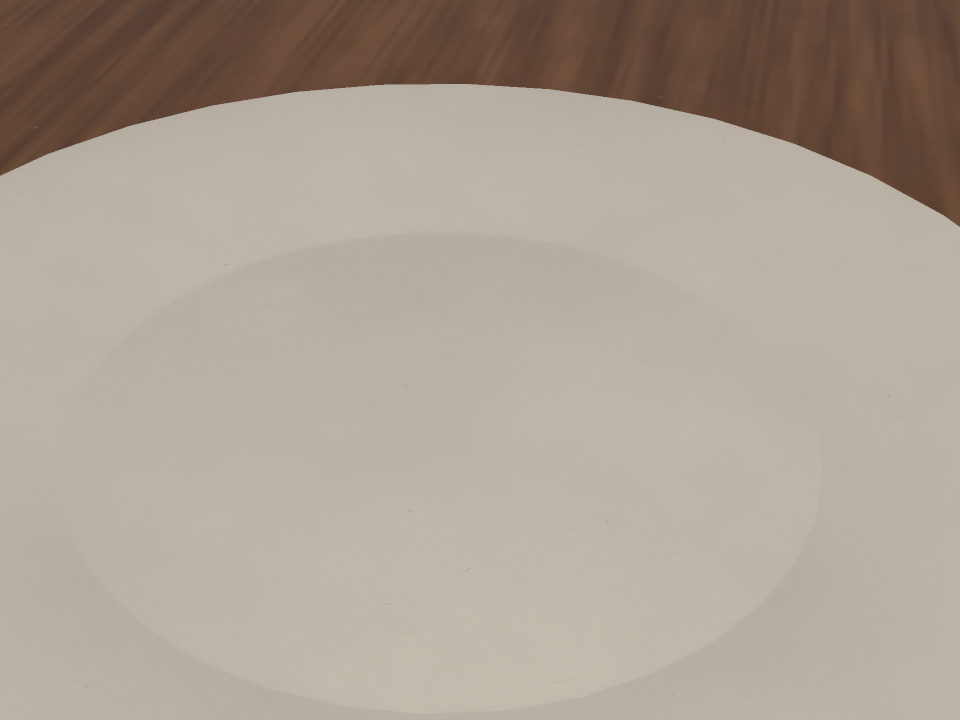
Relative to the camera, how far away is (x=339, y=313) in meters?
0.281

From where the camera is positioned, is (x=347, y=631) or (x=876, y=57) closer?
(x=347, y=631)

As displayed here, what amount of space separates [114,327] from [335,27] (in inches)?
6.48

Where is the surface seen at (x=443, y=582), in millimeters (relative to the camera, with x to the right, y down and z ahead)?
(-6, 34, 220)

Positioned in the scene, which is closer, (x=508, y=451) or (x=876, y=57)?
(x=508, y=451)

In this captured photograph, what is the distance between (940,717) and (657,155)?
6.38 inches

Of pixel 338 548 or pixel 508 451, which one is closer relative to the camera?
pixel 338 548

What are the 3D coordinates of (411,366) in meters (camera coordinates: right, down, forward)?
(-0.013, 0.001, 0.267)

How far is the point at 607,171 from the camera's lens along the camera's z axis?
31.6 centimetres

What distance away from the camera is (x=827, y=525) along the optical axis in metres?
0.231

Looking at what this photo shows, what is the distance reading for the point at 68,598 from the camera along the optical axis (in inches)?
8.39

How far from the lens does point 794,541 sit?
229mm

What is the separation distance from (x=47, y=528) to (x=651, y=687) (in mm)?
99

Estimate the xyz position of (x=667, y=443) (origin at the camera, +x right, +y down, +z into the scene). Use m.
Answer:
(0.033, 0.015, 0.249)

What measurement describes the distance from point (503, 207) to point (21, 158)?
119 mm

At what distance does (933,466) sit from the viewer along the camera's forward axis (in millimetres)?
236

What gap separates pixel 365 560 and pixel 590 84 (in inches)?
7.65

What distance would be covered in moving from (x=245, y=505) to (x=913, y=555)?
107 mm

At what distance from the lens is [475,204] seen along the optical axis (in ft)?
1.023

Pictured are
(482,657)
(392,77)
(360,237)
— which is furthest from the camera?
(392,77)

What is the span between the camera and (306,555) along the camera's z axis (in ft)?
0.737

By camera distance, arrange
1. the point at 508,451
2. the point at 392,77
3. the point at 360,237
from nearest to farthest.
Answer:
the point at 508,451 < the point at 360,237 < the point at 392,77

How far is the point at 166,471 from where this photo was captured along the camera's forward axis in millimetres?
241
